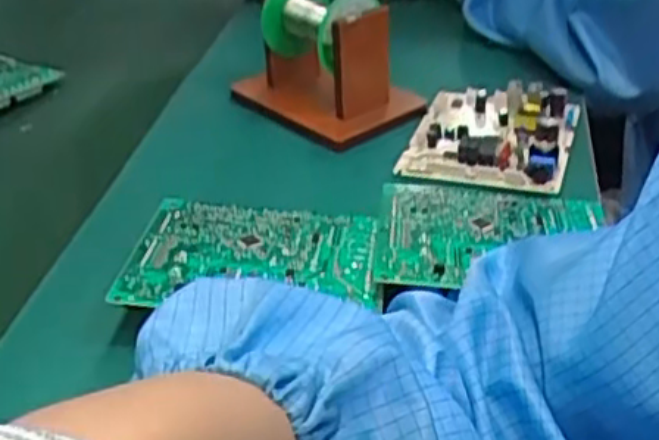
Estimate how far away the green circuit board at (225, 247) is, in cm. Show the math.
Opposite edges: (109, 288), (377, 287)
Actual size ≈ 15.5 cm
Apparent size = sqrt((377 - 109)^2 + (288 - 287)^2) = 268 px
Focal length ≈ 880 px
Distance from the camera = focal length * actual size / apparent size = 880 * 15.5 / 268 = 50.9 cm
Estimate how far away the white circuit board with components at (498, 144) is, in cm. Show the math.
Opposite edges: (418, 124), (573, 142)
Actual size ≈ 11.3 cm
Apparent size = sqrt((573 - 418)^2 + (142 - 124)^2) = 156 px
Distance from the camera = focal length * actual size / apparent size = 880 * 11.3 / 156 = 63.7 cm
